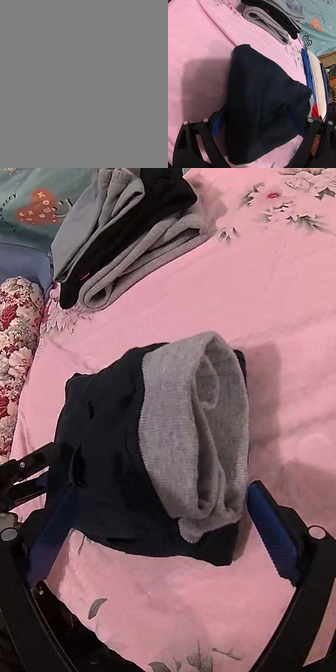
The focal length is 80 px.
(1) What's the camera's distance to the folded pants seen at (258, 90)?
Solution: About 11.1 cm
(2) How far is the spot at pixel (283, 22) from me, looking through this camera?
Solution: About 19.6 cm
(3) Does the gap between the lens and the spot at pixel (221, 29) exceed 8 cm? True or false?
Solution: True
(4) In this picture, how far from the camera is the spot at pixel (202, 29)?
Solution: About 11.0 cm
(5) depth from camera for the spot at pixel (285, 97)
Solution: About 12.8 cm
